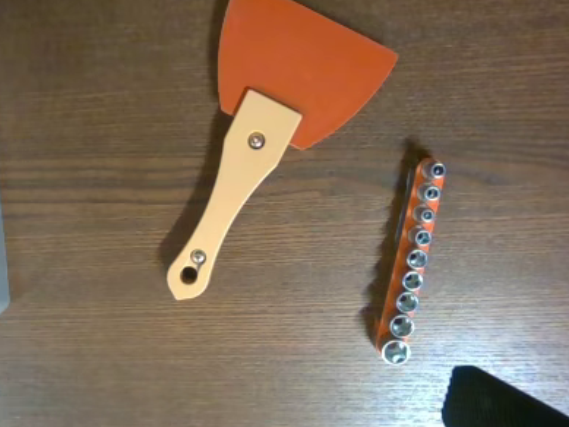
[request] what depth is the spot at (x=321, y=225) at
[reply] 297 mm, roughly.
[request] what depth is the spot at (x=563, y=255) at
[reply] 310 mm, roughly.
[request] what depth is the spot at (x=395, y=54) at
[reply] 276 mm, roughly.
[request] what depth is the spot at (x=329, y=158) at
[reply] 293 mm, roughly.
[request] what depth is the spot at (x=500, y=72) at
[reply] 294 mm, roughly.
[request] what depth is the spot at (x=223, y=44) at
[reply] 267 mm, roughly.
